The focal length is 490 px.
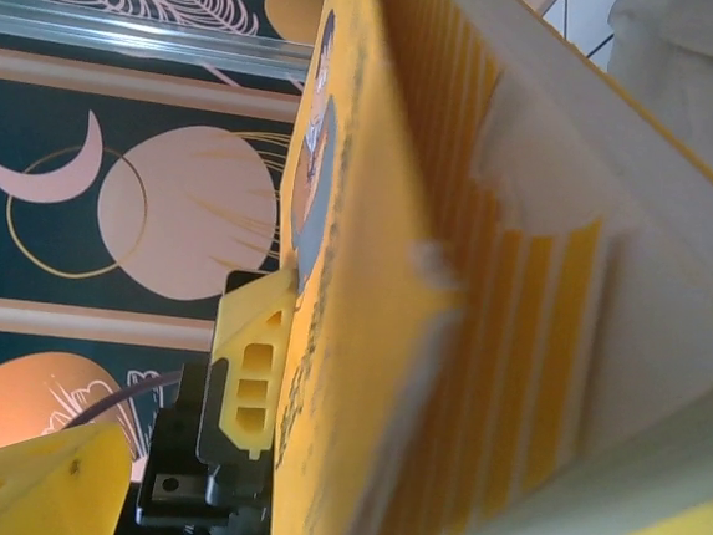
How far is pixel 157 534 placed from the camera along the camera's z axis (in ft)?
0.750

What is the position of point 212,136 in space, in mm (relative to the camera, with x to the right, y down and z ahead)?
(-212, -193, 712)

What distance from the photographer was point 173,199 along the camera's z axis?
694mm

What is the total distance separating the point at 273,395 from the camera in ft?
0.558

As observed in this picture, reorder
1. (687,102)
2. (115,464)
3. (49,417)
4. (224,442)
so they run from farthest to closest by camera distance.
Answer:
(49,417)
(687,102)
(224,442)
(115,464)

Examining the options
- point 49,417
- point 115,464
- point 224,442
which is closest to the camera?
point 115,464

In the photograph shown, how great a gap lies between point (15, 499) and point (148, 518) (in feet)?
0.444

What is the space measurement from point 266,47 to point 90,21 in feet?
0.818

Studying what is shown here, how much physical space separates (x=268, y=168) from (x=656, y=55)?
0.525m

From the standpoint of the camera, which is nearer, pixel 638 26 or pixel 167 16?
pixel 638 26

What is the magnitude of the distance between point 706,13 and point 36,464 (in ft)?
1.143

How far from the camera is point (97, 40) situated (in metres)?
0.685

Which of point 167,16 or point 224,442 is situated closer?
point 224,442

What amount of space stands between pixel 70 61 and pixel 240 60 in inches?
9.51

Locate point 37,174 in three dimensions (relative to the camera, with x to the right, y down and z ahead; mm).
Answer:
(-443, -129, 664)

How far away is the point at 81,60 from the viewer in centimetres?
68.8

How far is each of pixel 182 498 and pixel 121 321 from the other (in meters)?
0.542

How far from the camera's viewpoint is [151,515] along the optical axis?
0.179m

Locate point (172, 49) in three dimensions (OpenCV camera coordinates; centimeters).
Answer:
(-26.8, -31.8, 70.2)

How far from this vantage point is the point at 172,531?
0.760 ft

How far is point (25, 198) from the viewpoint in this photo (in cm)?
65.8

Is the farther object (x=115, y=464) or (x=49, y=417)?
(x=49, y=417)

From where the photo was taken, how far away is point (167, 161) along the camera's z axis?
0.698 metres
